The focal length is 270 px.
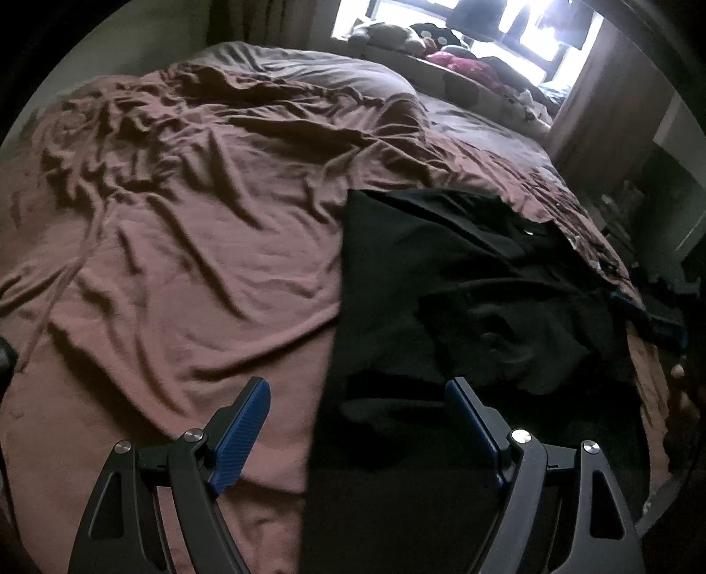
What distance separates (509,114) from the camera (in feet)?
3.10

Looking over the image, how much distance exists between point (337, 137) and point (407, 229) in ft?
0.65

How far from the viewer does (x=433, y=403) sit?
19.8 cm

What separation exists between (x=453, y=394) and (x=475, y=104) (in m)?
1.44

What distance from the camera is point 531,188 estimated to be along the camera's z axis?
527mm

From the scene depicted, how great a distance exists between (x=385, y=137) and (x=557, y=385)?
46.2cm

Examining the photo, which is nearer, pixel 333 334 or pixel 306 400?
pixel 306 400

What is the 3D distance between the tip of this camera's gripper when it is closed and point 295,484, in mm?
91

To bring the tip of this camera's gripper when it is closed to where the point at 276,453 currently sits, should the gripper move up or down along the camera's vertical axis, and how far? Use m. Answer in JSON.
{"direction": "down", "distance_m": 0.064}

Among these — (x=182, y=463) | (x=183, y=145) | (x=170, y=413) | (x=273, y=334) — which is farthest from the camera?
(x=183, y=145)

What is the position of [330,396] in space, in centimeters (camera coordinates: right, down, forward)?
(-1.7, 6.3, 18.1)

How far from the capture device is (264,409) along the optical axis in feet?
0.35

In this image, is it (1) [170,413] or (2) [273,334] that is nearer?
(1) [170,413]

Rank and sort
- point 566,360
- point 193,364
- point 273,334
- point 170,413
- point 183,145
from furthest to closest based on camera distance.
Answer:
point 183,145
point 566,360
point 273,334
point 193,364
point 170,413

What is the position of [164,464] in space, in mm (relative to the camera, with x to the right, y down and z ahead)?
(-58, 48, 57)

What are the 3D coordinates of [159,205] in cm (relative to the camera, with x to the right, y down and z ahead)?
(-24.8, -12.8, 26.1)

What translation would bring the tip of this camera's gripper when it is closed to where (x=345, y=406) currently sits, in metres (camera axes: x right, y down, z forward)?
(-0.006, 0.036, 0.050)

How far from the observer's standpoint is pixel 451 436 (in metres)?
0.18

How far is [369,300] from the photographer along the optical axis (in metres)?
0.24

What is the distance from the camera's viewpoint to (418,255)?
0.939 ft

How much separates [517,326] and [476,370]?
96 mm

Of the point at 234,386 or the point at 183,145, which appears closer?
the point at 234,386

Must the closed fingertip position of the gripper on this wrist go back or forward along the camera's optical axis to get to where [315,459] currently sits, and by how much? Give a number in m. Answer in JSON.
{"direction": "forward", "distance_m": 0.029}

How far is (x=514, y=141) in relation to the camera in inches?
33.02

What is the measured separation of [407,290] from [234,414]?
20.6 cm

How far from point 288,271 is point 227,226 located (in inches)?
3.79

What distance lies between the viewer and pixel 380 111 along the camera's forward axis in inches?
19.49
